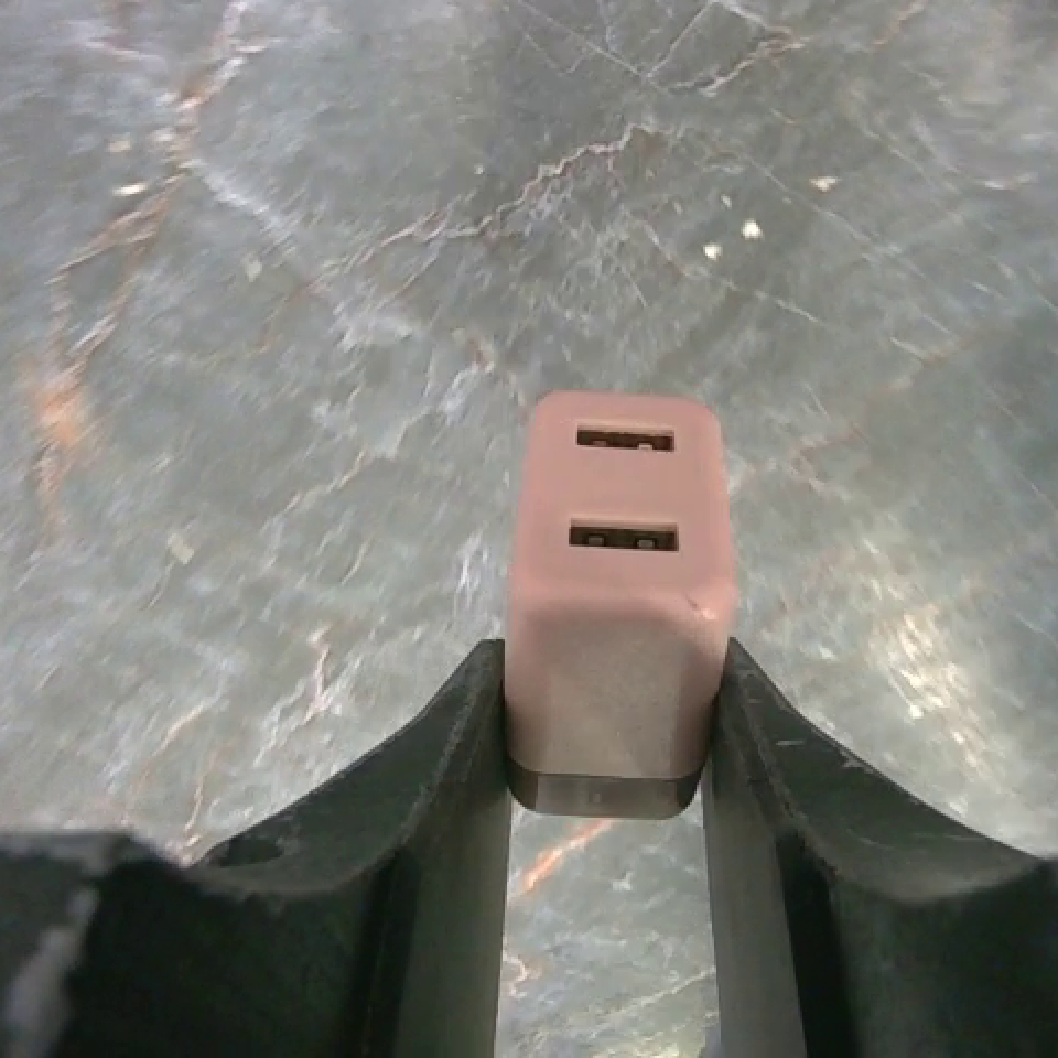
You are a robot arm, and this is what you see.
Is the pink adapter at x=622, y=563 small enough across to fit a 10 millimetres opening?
Nope.
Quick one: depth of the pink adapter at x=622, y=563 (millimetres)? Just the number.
106
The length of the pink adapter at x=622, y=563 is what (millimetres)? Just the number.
55
